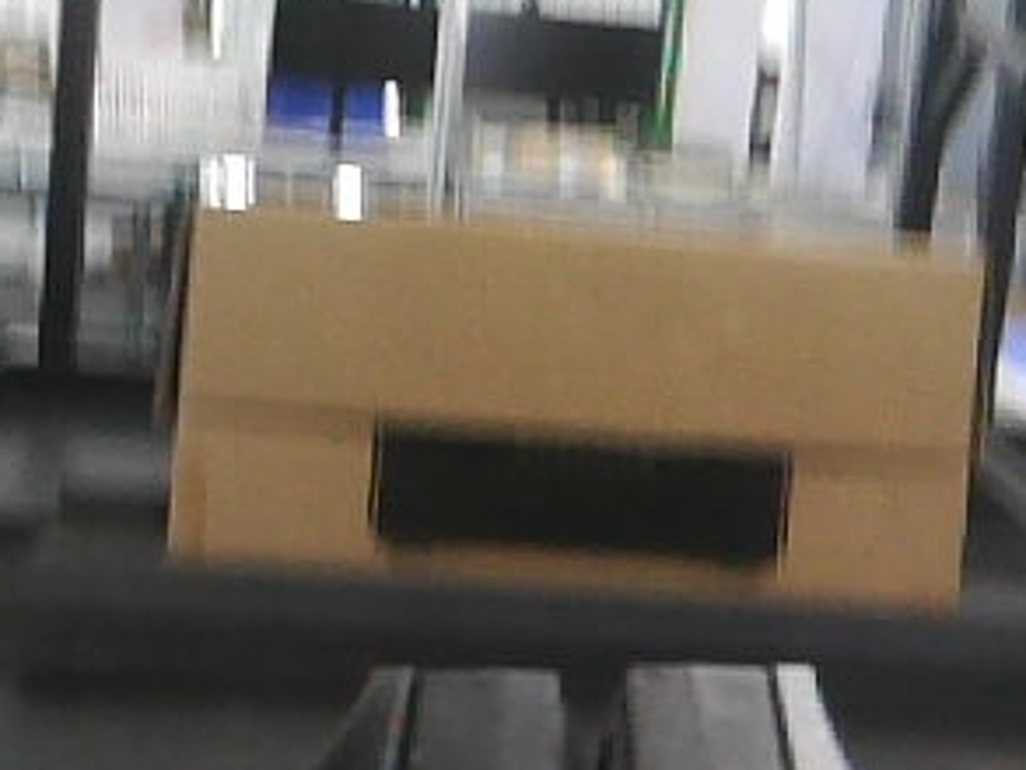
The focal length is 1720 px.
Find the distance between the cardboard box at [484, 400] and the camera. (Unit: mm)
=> I'd say 964 mm.
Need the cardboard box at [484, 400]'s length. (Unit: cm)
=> 44.4 cm, roughly.
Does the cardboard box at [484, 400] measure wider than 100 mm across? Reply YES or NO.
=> YES.
